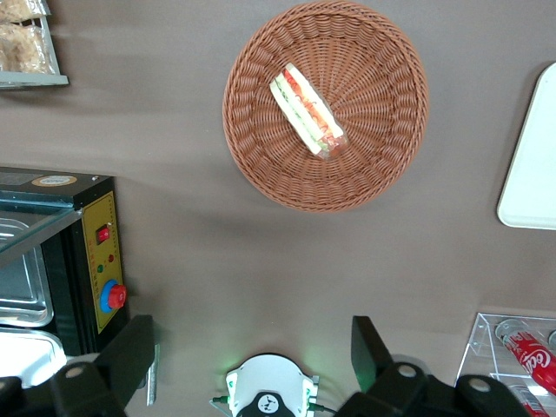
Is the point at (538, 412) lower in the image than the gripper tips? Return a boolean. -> True.
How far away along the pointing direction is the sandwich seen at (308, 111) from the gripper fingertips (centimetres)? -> 31.8cm.
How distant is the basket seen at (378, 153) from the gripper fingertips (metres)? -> 0.437m.
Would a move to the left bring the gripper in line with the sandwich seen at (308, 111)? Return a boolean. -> False
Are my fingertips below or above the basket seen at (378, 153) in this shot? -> Below.
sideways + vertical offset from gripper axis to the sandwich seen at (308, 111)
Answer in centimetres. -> 5.2cm right, 13.9cm up.
